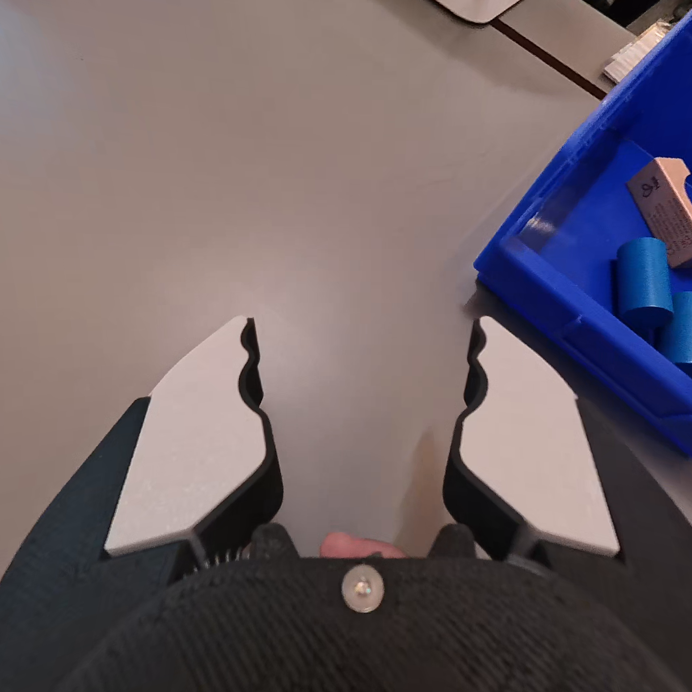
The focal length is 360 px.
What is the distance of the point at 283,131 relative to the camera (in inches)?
10.36

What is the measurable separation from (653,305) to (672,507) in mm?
226

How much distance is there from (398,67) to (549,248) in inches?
8.31

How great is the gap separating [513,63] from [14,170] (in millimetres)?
430

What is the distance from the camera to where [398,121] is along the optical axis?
0.289m

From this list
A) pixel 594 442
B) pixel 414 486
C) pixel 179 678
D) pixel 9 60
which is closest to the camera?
pixel 179 678

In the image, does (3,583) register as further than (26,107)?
No

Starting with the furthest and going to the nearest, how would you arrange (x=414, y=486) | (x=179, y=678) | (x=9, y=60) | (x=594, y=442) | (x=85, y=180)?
1. (x=9, y=60)
2. (x=85, y=180)
3. (x=414, y=486)
4. (x=594, y=442)
5. (x=179, y=678)

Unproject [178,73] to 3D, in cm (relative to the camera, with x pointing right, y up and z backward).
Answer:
(-12.1, 19.9, -26.4)

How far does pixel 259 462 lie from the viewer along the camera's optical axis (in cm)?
7.3

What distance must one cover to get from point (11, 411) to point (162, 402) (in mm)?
137

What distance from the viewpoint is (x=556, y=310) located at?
0.196 meters

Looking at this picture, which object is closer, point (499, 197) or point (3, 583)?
point (3, 583)

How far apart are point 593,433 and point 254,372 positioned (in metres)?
0.085

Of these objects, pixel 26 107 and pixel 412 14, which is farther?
pixel 412 14

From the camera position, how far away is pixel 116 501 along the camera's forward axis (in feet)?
0.222

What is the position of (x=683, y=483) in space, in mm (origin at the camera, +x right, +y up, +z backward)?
(213, -86, -218)

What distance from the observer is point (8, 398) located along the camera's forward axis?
17.4 cm

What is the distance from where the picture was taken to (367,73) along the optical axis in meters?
0.304

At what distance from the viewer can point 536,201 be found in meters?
0.183

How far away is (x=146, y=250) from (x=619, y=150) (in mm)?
415

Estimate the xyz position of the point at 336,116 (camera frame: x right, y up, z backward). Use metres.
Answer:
(-0.006, 0.180, -0.278)

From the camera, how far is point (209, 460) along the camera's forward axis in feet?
0.244
